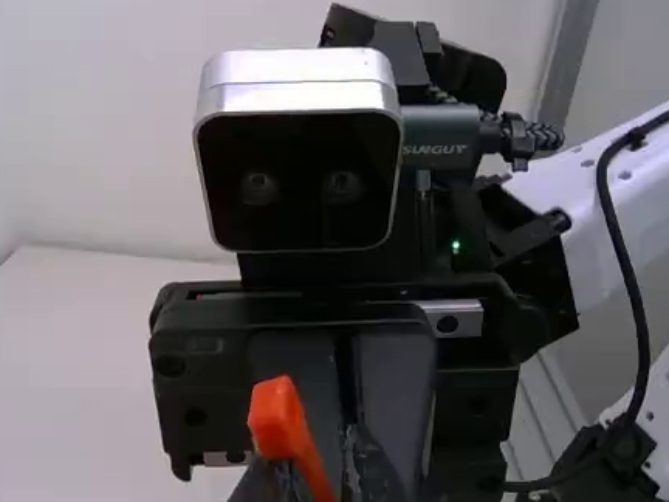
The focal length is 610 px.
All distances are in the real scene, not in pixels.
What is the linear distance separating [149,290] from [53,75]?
0.338m

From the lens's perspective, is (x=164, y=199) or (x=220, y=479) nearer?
(x=220, y=479)

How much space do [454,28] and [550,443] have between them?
53.7 cm

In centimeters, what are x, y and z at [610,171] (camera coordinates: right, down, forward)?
(12.7, -3.7, 28.1)

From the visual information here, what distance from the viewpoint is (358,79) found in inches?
5.04

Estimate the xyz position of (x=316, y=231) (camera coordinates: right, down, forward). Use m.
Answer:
(-0.004, -0.005, 0.149)

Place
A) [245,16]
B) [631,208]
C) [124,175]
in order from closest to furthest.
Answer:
[631,208] < [245,16] < [124,175]

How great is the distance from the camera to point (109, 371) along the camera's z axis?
2.354 feet

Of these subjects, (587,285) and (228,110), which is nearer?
(228,110)

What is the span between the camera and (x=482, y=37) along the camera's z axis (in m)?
0.824

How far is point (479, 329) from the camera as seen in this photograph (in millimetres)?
175

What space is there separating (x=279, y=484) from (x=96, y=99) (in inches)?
35.09

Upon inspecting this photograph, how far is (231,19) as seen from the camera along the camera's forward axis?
81.1 centimetres

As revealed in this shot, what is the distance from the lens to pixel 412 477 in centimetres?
13.5

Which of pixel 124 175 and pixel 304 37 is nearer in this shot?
pixel 304 37

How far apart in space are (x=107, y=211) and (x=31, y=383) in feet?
1.117

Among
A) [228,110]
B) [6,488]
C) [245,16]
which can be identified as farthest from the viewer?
[245,16]

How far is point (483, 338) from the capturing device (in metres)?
0.178

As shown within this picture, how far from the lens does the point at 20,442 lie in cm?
60.5

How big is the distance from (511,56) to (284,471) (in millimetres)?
850

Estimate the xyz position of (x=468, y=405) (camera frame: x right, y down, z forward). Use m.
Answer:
(0.040, 0.046, 0.182)

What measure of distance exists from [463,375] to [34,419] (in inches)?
23.55

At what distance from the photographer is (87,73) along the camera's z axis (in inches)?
33.25
